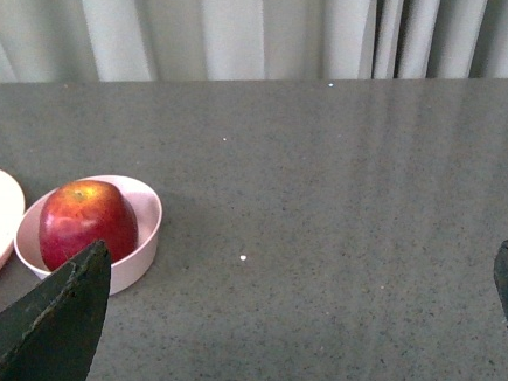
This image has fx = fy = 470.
Operator: Left of the end effector or right of it, where's the apple?
Robot: left
Operator: Tell me how far into the scene the apple sits, measured from the camera. Answer in mm.
Robot: 359
